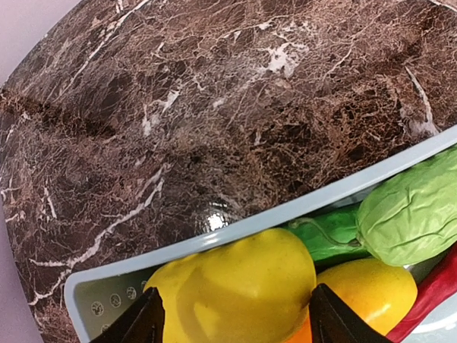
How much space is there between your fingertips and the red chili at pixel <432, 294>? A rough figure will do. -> 13 centimeters
